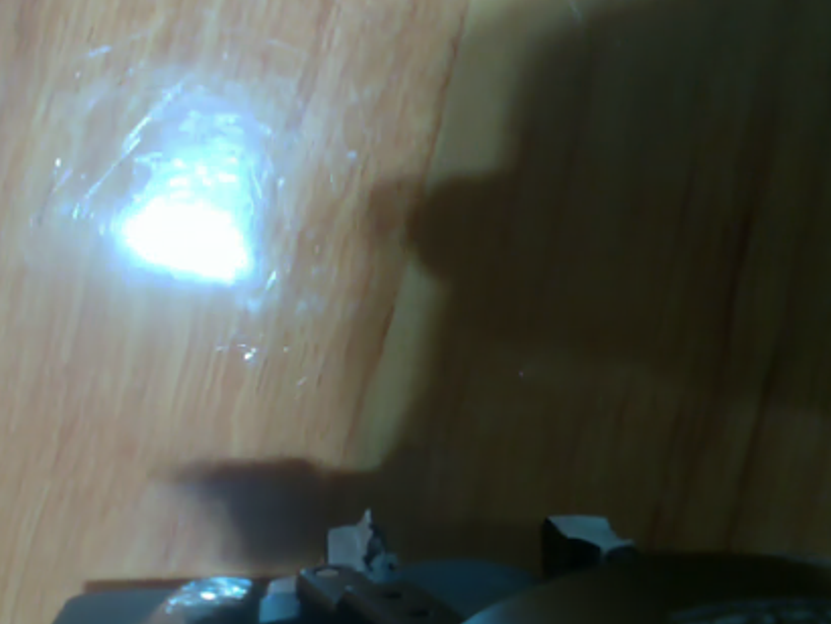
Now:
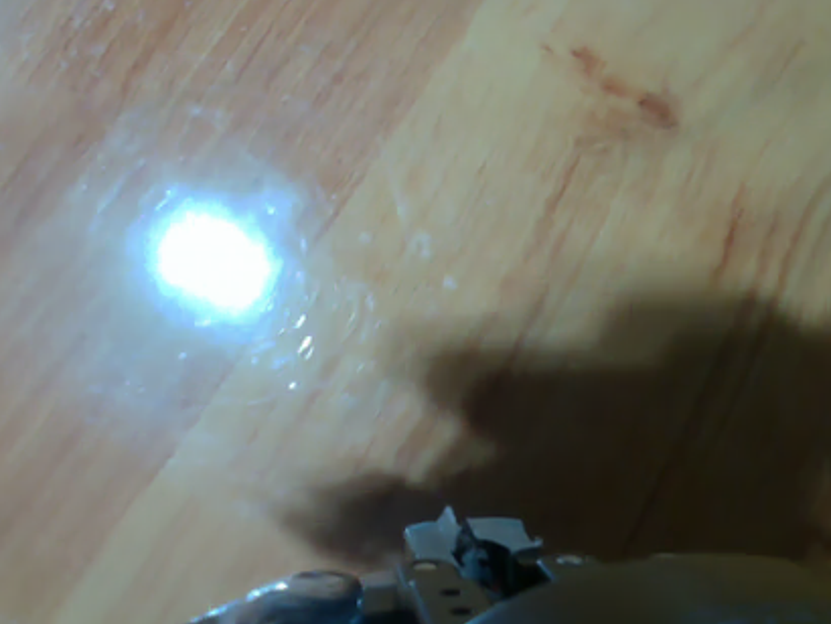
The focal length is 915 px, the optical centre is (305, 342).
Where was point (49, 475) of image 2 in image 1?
[225, 406]
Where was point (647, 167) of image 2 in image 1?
out of view
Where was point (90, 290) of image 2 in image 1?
[169, 110]
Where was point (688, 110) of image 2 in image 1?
out of view
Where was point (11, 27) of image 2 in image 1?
out of view
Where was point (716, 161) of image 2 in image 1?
out of view
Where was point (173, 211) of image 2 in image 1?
out of view
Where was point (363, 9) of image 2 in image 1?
out of view
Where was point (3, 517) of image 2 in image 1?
[185, 491]
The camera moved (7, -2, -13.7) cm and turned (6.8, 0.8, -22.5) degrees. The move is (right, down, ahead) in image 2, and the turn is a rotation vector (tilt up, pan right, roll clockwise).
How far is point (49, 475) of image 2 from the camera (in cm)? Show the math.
Same point in image 1: (225, 406)
Lens distortion: small
Without the rotation = (225, 406) rotated by (-6.8, -0.8, 22.5) degrees = (171, 475)
Disparity in x = 171 − 49 = 122 px
Pixels from centre = 171 − 305 = -134 px
Depth = (focal length × move right − pixels from centre × move ahead) / disparity = (915 × 7 − (-134) × (-13.7)) / 122 = (6405 − 1835.8) / 122 = 4569.2 / 122 = 37.5 cm
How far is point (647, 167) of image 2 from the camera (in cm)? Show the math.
Same point in image 1: out of view, so can't triangulate
Depth ≈ 37.4 cm
